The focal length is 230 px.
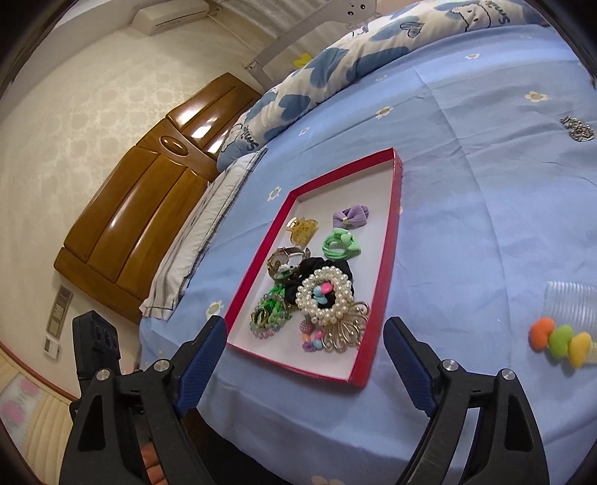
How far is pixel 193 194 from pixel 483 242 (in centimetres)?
122.0

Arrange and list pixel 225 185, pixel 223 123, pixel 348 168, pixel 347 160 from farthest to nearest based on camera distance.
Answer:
pixel 223 123 > pixel 225 185 > pixel 347 160 > pixel 348 168

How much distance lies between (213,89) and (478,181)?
1757 mm

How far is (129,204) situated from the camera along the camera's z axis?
851 mm

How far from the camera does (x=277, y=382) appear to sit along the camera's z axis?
0.21 metres

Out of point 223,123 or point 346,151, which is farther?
point 223,123

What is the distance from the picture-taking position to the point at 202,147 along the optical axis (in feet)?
3.75

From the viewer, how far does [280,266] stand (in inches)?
12.07

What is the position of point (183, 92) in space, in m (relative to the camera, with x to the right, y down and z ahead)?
(-0.839, -1.150, 1.137)

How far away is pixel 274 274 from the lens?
1.016 feet

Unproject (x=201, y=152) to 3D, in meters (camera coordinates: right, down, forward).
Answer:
(-0.588, -0.601, 1.135)

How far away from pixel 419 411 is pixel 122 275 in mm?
1118

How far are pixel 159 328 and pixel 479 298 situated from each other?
2.366 ft

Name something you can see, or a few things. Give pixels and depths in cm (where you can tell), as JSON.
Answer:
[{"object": "wooden headboard", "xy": [141, 208], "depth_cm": 89.2}, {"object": "grey pillow", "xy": [194, 238], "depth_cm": 69.2}, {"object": "gold brooch", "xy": [344, 329], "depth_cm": 19.0}, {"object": "clear comb", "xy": [571, 302]}, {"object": "three-coloured hair clip", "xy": [560, 341]}]

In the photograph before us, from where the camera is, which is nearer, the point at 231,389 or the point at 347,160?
the point at 231,389

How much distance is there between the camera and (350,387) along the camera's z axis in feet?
0.52

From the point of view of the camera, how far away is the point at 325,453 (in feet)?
0.42

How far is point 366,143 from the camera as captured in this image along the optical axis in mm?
376
